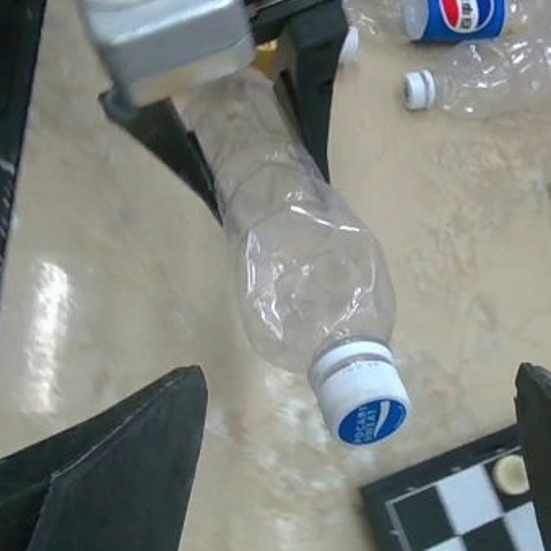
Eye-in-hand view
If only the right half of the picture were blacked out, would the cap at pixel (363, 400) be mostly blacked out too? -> Yes
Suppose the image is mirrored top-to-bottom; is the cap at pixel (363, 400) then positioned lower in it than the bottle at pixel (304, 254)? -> No
